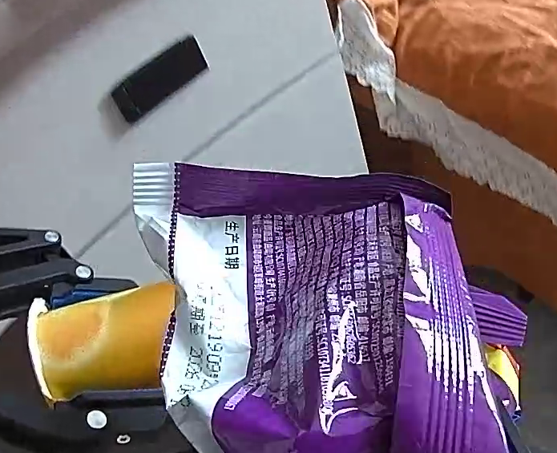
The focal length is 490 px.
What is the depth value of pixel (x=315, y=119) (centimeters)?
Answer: Its depth is about 46.8 cm.
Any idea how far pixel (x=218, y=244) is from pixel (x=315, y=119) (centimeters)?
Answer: About 37.7 cm, straight-line.
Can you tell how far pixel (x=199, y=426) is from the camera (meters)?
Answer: The camera is 0.089 m from pixel (x=199, y=426).
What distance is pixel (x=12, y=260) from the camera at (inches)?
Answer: About 7.6 in.
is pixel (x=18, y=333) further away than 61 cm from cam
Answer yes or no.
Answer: No.
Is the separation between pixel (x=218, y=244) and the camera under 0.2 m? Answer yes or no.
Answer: Yes.
